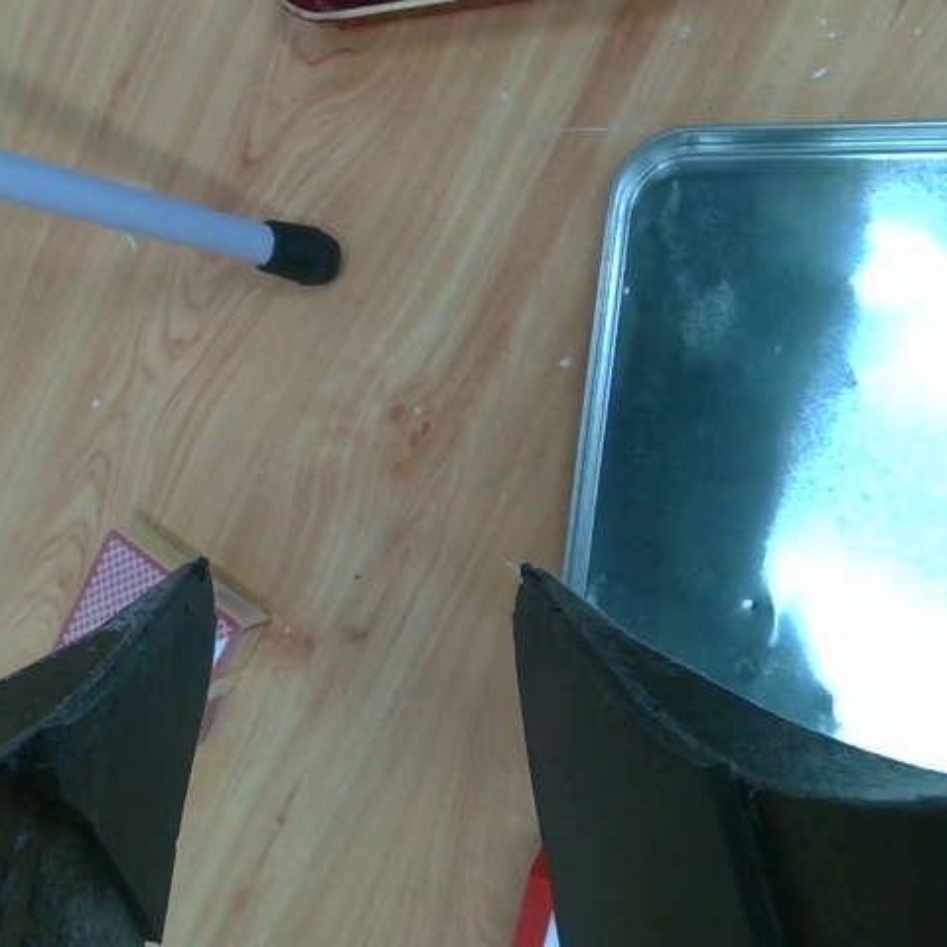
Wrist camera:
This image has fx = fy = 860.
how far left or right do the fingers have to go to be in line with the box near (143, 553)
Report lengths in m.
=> I'd say 0.081 meters left.
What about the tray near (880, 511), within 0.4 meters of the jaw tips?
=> Yes.
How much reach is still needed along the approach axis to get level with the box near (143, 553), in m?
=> Roughly 0.093 meters.
